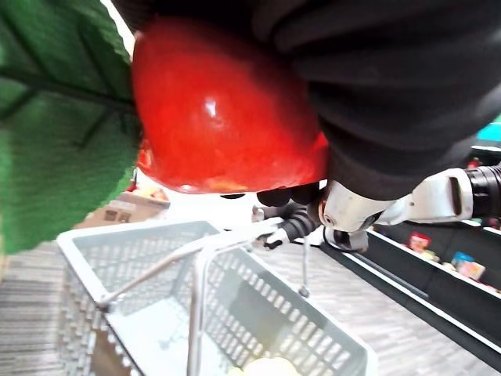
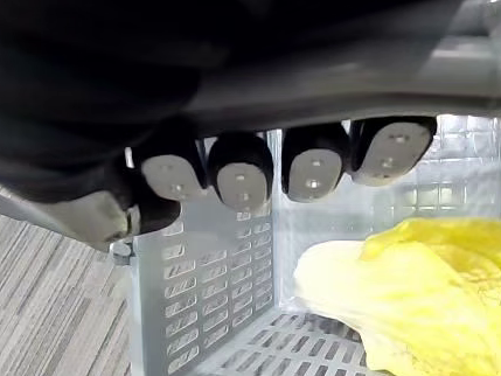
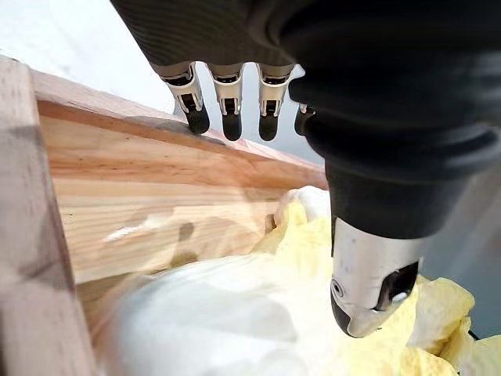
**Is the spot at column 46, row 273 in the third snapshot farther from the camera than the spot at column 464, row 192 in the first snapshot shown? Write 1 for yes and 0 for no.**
0

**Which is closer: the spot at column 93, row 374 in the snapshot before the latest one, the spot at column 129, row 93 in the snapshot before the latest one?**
spot at column 129, row 93 in the snapshot before the latest one

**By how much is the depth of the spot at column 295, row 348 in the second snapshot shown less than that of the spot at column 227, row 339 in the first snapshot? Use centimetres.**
16.8

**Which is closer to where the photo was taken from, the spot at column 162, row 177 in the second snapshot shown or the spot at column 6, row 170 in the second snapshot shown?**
spot at column 6, row 170 in the second snapshot shown

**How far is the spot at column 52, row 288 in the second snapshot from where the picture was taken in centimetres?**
94.7

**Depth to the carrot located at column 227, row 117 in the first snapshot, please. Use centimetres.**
6.8

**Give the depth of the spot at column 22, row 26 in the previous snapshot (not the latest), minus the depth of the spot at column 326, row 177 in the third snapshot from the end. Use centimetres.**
-6.7

